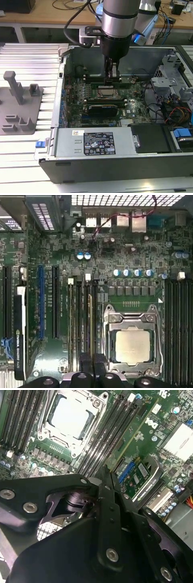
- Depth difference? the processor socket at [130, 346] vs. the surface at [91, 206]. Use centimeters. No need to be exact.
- It's 4 cm deeper.
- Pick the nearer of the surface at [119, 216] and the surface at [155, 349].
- Closer: the surface at [119, 216]
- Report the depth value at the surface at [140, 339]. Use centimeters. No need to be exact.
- Somewhere near 26 cm.
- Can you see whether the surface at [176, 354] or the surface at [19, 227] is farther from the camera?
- The farther one is the surface at [176, 354].
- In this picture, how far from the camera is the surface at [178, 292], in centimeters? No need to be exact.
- Around 27 cm.
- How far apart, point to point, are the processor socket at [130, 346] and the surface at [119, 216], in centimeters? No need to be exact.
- Straight line: 16 cm.
